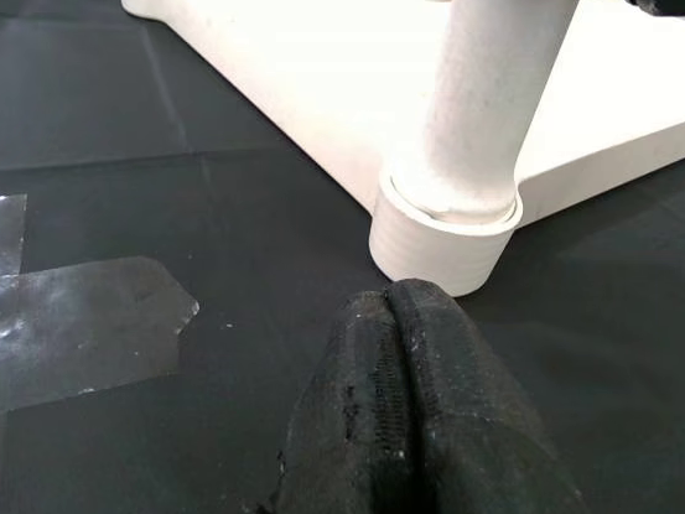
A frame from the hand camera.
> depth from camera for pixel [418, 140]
It's about 17.3 centimeters away.
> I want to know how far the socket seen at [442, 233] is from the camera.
Around 17.5 centimeters.
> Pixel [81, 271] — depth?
Roughly 18.3 centimeters from the viewpoint.
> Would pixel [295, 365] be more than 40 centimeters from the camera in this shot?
no
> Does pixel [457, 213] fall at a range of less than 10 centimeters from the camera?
no
